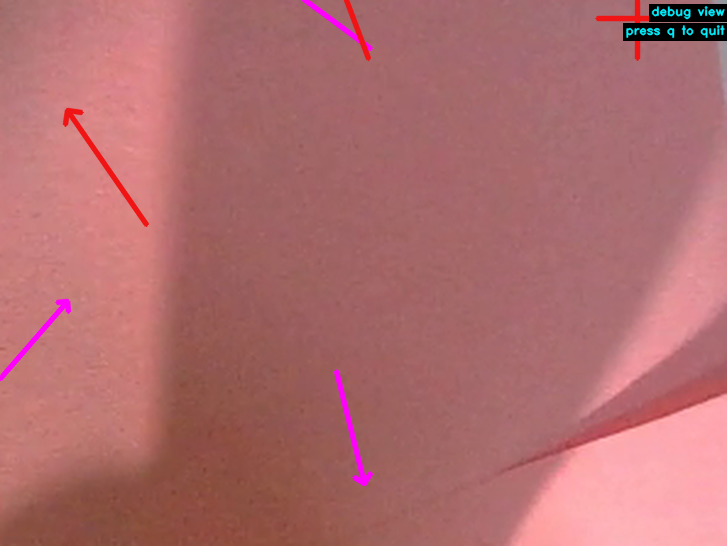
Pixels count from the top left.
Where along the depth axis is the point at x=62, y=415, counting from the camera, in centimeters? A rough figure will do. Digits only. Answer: 8
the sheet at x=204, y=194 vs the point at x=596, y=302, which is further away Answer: point at x=596, y=302
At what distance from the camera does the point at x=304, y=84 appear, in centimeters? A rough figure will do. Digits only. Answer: 9
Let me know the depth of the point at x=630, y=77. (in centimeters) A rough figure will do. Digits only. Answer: 11
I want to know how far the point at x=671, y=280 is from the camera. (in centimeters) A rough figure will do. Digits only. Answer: 11
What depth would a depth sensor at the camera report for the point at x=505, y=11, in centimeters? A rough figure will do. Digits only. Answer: 10
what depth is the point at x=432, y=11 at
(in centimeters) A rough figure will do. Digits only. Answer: 9
